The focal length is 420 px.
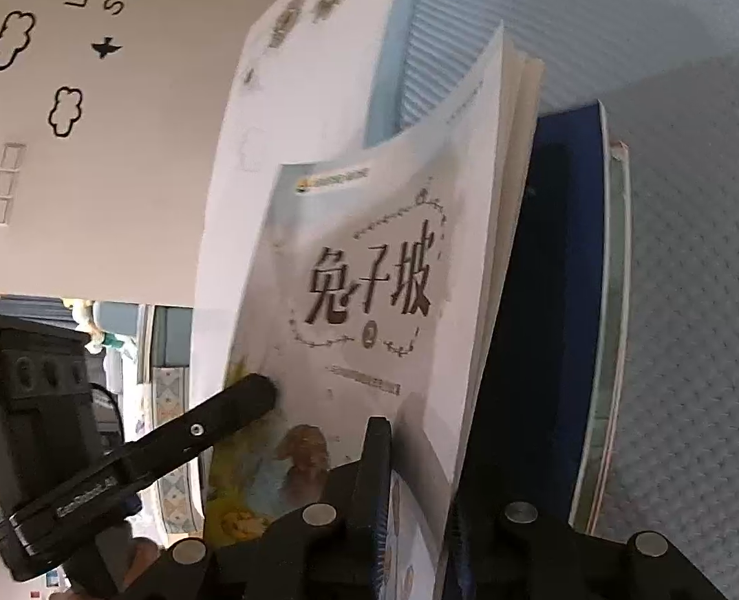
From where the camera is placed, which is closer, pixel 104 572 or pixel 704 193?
pixel 704 193

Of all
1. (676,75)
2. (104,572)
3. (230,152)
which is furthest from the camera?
(230,152)

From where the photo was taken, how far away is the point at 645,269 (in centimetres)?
12.5

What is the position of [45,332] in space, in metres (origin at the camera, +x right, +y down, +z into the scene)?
(-0.181, 0.015, 0.185)

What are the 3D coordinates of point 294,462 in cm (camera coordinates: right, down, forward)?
(-3.2, 6.7, 16.6)

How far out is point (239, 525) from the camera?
0.564ft

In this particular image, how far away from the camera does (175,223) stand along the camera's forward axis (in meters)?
1.253

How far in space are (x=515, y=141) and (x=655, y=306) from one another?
7.7 centimetres

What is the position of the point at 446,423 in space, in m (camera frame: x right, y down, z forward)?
(0.018, 0.029, 0.095)

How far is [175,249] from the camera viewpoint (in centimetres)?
126.6

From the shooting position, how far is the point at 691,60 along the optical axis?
0.355 ft

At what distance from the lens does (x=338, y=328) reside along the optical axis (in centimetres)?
16.2

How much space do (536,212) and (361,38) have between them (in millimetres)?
273

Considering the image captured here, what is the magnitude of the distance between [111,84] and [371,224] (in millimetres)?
1425

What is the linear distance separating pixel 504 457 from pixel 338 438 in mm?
62

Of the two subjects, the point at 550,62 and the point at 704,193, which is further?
the point at 550,62

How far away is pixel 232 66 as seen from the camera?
131.8 centimetres

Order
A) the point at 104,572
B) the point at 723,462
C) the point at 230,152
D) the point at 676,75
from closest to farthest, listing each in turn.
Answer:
the point at 723,462, the point at 676,75, the point at 104,572, the point at 230,152

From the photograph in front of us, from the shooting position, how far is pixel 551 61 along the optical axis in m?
0.160

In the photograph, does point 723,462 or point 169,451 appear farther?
point 169,451

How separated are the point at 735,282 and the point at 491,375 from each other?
3.49 inches

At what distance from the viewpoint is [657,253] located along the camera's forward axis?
121 mm

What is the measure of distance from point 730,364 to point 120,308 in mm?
1745
